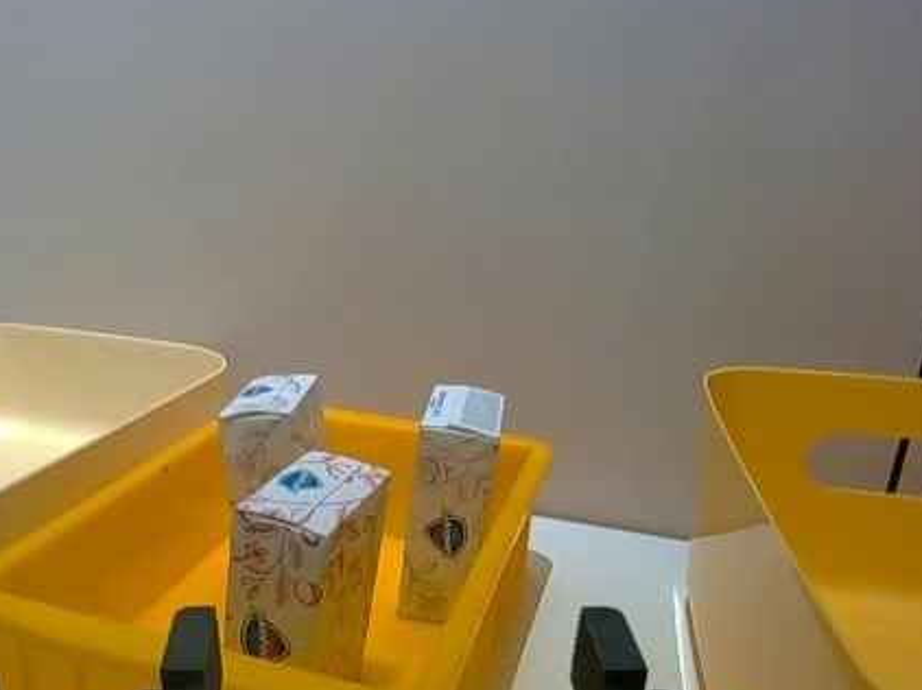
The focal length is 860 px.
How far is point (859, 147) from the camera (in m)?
0.41
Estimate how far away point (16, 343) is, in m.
0.63
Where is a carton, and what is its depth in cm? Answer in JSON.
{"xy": [457, 461], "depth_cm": 37.4}
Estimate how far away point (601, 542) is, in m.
0.50
